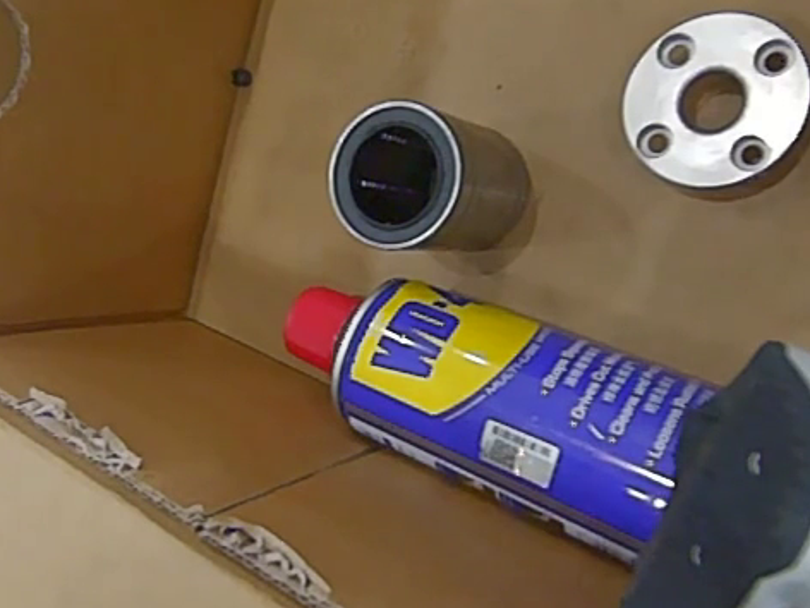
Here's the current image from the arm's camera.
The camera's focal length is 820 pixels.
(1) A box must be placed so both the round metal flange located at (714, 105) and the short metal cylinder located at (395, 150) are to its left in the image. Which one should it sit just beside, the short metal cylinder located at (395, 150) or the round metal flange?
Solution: The round metal flange.
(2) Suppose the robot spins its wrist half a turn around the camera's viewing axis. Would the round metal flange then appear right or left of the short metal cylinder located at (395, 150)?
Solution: Left.
